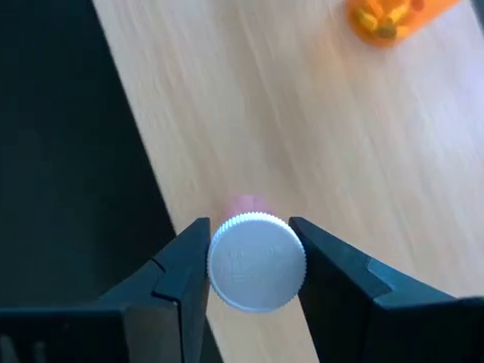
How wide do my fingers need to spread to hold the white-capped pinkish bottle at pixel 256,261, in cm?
Something like 2.7 centimetres.
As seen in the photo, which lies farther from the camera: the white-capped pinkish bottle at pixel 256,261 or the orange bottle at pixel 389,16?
The orange bottle is further away.
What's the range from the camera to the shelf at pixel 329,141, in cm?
Somewhere near 16.9 centimetres.
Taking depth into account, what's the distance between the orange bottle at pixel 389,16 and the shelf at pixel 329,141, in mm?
It's about 65 millimetres.
